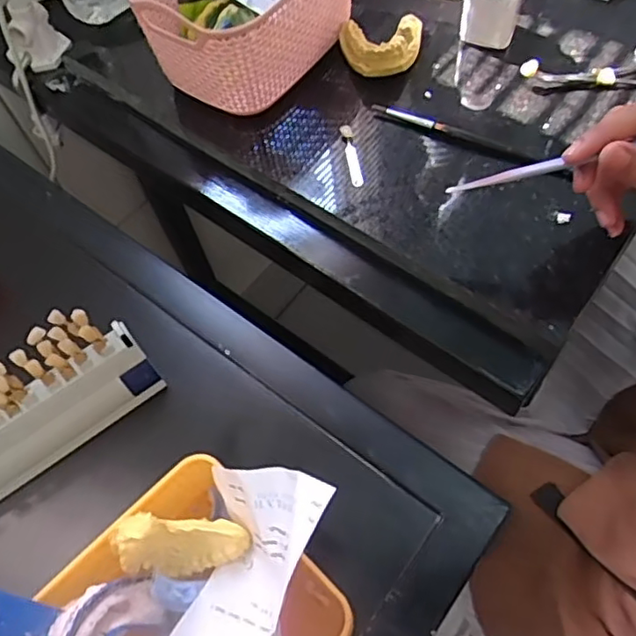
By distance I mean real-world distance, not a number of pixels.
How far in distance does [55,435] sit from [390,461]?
228mm

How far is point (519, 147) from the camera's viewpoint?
0.441 metres

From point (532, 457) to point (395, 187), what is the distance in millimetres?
290

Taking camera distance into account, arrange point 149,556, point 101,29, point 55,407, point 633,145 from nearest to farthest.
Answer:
point 633,145, point 149,556, point 55,407, point 101,29

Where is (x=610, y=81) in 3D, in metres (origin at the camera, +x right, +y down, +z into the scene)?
(0.233, -0.189, 0.467)

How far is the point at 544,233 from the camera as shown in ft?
1.338

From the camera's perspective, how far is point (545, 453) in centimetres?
55.6

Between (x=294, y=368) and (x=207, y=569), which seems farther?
(x=294, y=368)

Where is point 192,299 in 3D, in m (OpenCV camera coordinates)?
(-0.098, -0.015, 0.482)

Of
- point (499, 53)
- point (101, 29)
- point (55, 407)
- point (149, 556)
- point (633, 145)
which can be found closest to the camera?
point (633, 145)

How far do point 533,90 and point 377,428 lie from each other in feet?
0.958

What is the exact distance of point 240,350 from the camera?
1.511 feet

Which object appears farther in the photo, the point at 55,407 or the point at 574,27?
the point at 574,27

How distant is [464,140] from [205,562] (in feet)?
1.104

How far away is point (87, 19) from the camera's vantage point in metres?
0.596

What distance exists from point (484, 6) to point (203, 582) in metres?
0.458

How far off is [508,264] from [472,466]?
0.227 meters

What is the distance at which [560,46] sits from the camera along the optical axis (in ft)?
1.628

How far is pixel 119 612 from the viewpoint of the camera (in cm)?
33.8

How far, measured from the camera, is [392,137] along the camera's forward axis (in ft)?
1.510

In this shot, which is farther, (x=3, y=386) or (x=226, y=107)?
(x=226, y=107)

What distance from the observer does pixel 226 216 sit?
0.462m

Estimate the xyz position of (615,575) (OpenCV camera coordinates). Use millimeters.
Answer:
(224, 194, 450)
